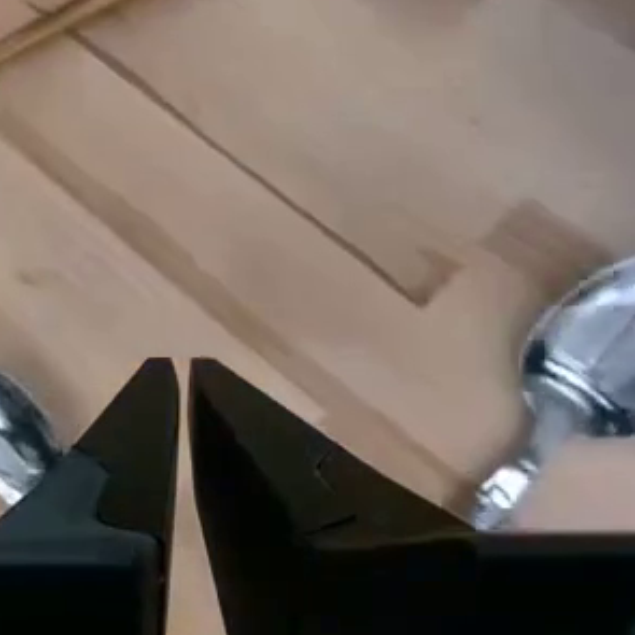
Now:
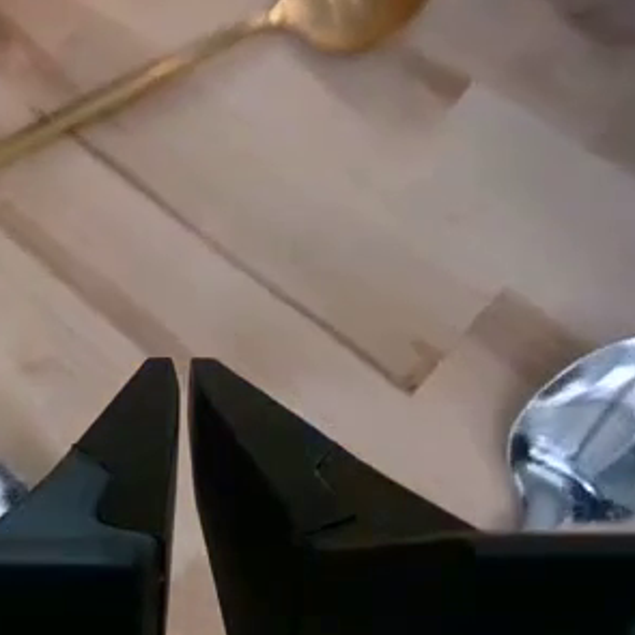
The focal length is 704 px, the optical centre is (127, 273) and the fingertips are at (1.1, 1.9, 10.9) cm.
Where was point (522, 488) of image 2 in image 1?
[531, 401]
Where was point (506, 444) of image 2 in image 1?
[519, 357]
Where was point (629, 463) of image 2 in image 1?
out of view
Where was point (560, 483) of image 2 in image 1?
[574, 397]
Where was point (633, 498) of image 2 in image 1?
out of view
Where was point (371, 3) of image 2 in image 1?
out of view
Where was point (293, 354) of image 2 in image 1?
[302, 268]
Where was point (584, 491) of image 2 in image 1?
[599, 405]
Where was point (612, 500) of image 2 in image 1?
[629, 413]
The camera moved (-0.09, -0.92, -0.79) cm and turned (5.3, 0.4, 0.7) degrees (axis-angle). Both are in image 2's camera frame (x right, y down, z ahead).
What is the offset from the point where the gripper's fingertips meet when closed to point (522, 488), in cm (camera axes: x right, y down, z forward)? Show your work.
Match in image 1: (531, 401)
Lens distortion: small
With the camera's turn undone = (531, 401) rotated by (-5.3, -0.4, -0.7) degrees = (535, 464)
Parallax in y = 464 - 488 = -24 px
Pixels from centre = 464 - 273 = 191 px
Depth = (focal length * move down - pixels from centre * move ahead) / parallax = (704 * (-0.92) - 191 * (-0.79)) / (-24) = (-647.68 - (-150.89)) / (-24) = -496.79 / (-24) = 20.7 cm
Right of the camera: about 11.8 cm
Down from the camera: about 6.4 cm
From the fingertips = (right, down, depth) - fingertips = (11.8, 6.4, 20.7) - (1.1, 1.9, 10.9) = (10.7, 4.5, 9.8) cm
Between the fingers? no
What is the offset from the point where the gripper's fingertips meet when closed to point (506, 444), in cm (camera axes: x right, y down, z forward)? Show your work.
Match in image 1: (519, 357)
Lens distortion: small
With the camera's turn undone = (519, 357) rotated by (-5.3, -0.4, -0.7) degrees = (520, 419)
Parallax in y = 419 - 444 = -25 px
Pixels from centre = 419 - 273 = 146 px
Depth = (focal length * move down - pixels from centre * move ahead) / parallax = (704 * (-0.92) - 146 * (-0.79)) / (-25) = (-647.68 - (-115.34)) / (-25) = -532.34 / (-25) = 21.3 cm
Right of the camera = (x - centre x) * depth / focal length = (506 - 127) * 21.3 / 704 = 11.5 cm
Down from the camera = (y - centre y) * depth / focal length = (444 - 273) * 21.3 / 704 = 5.2 cm
From the fingertips = (right, down, depth) - fingertips = (11.5, 5.2, 21.3) - (1.1, 1.9, 10.9) = (10.4, 3.3, 10.4) cm
Between the fingers? no
